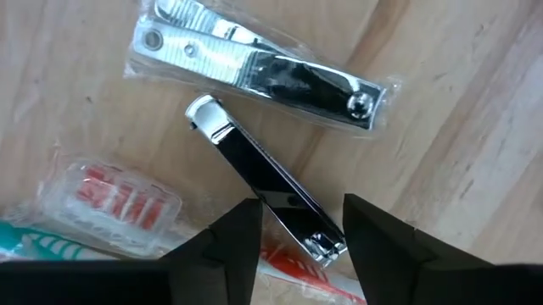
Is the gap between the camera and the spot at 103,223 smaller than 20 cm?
Yep
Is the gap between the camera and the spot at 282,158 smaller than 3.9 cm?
Nope
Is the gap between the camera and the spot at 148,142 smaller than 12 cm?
Yep
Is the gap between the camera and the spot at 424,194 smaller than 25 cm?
Yep
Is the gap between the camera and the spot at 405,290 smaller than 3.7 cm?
Nope
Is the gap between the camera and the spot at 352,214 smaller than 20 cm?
Yep
